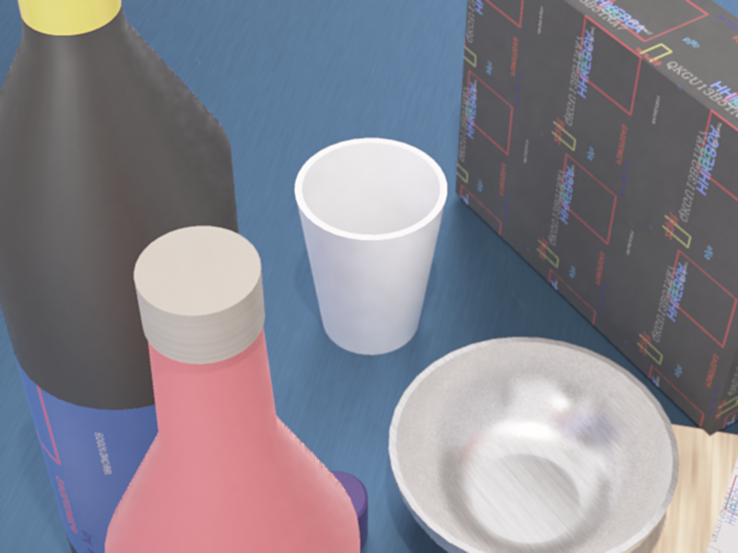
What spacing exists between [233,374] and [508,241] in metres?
0.440

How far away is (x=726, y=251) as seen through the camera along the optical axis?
587 millimetres

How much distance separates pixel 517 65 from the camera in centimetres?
67.1

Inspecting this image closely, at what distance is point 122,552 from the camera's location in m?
0.381

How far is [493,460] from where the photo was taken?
0.642 meters

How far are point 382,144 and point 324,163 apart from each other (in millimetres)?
31

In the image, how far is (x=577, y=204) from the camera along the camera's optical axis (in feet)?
2.213

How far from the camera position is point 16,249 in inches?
16.73

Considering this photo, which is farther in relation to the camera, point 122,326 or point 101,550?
point 101,550

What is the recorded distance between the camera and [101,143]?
1.341 feet

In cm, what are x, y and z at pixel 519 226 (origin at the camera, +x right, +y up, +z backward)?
(8.3, 2.8, -73.3)

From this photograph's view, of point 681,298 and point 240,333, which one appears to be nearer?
point 240,333

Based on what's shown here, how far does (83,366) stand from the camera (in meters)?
0.458

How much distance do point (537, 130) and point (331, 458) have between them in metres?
0.195

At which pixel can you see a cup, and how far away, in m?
[371, 267], 0.639 m

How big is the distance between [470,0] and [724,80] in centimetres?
16.2

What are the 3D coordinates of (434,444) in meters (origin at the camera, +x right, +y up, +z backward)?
(0.031, -0.080, -0.635)

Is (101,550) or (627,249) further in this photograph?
(627,249)
